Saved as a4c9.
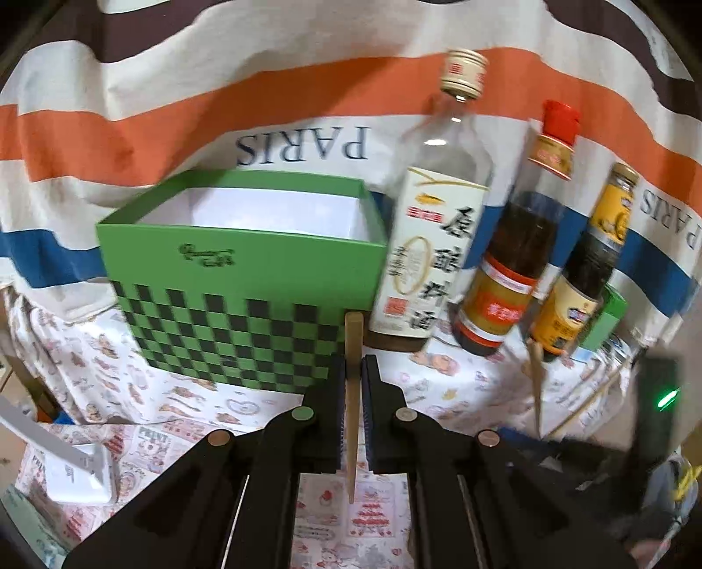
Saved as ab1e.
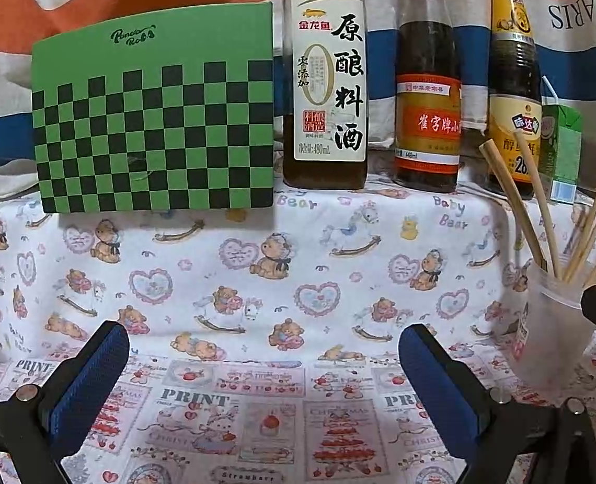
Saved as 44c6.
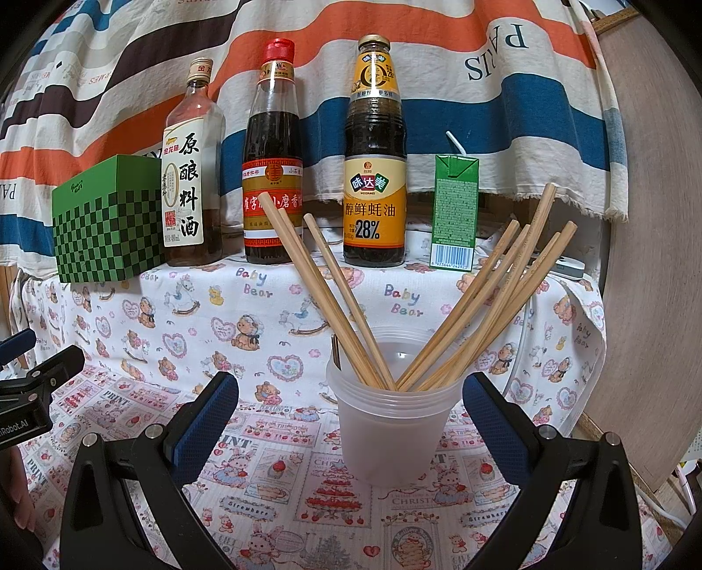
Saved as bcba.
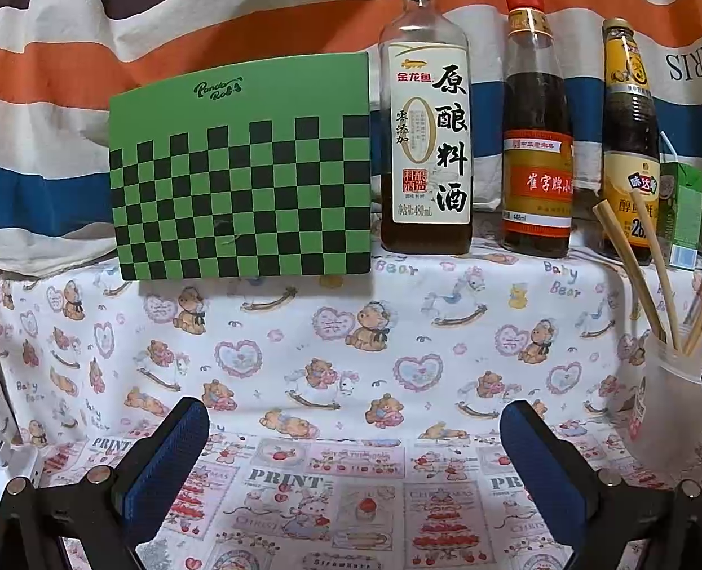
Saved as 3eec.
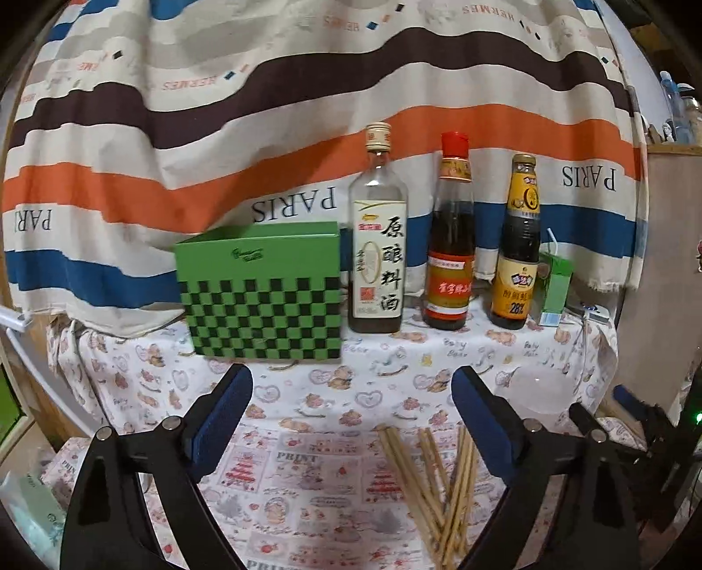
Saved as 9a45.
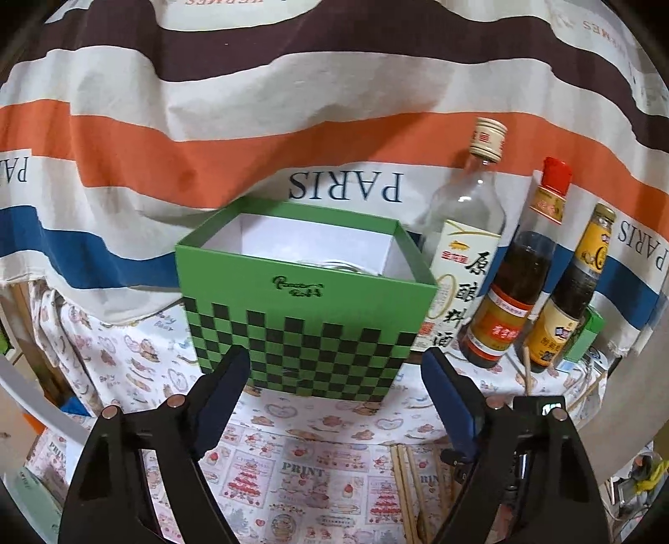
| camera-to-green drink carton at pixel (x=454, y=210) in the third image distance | 22.0 cm |
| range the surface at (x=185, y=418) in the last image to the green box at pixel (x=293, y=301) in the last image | 10.4 cm |
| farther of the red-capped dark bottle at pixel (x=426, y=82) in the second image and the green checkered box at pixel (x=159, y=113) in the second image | The red-capped dark bottle |
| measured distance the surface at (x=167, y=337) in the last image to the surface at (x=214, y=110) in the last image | 23.0 cm |
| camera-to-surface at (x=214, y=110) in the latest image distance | 15.6 cm |
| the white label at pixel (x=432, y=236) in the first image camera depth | 17.8 cm |
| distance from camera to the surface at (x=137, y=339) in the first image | 16.0 cm |
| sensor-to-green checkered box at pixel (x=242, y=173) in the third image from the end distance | 18.6 cm |
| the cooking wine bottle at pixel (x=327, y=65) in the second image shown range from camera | 22.0 cm |
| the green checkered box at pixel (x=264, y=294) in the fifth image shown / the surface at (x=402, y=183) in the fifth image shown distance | 19.6 cm |
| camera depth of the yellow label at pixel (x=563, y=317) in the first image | 22.6 cm |
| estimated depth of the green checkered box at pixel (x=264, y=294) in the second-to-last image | 25.5 cm |
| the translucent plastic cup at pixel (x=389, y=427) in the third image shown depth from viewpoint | 14.2 cm |
